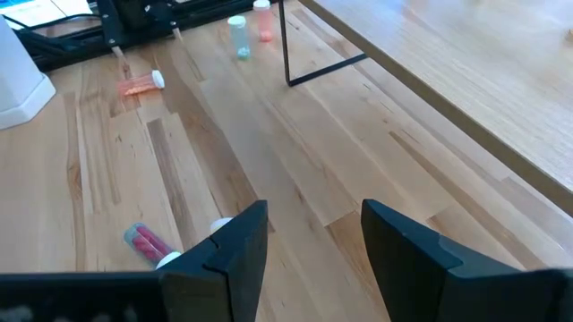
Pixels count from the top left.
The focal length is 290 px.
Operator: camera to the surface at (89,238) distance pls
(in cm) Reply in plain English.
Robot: The camera is separated from the surface at (89,238) by 29.6 centimeters.
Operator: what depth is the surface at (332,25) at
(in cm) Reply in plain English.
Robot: The surface at (332,25) sits 26.0 centimeters from the camera.
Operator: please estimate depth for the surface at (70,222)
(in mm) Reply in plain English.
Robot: The distance from the camera to the surface at (70,222) is 308 millimeters.
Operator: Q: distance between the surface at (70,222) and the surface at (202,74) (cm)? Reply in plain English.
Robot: Going straight from the surface at (70,222) to the surface at (202,74) covers 26.9 centimeters.
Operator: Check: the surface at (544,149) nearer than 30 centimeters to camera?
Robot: yep
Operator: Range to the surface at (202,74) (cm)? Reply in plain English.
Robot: Looking through the camera, the surface at (202,74) is about 45.6 centimeters away.
